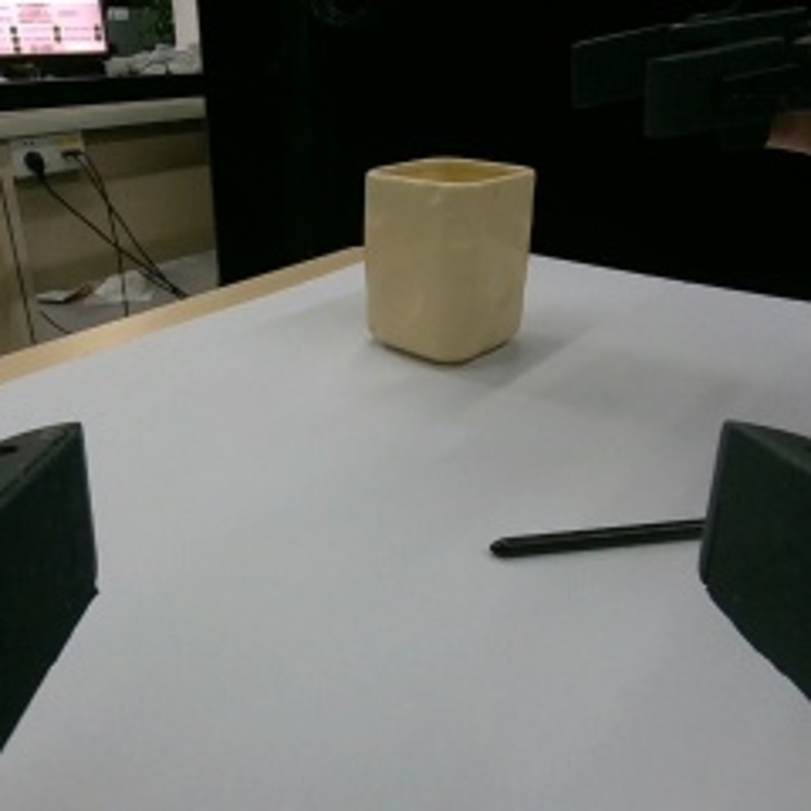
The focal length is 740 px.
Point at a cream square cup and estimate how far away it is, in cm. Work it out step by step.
Pixel: (447, 204)
Opposite edges: (367, 253), (525, 266)
Size in the image = sqrt((525 - 367)^2 + (266 - 253)^2) = 159 px
True size ≈ 9.5 cm
Depth = focal length * true size / size in the image = 740 * 9.5 / 159 = 44.2 cm
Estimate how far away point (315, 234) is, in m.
1.50
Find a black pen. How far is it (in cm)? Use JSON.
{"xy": [670, 532], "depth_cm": 29.2}
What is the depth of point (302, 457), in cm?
35.4
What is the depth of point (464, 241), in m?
0.41
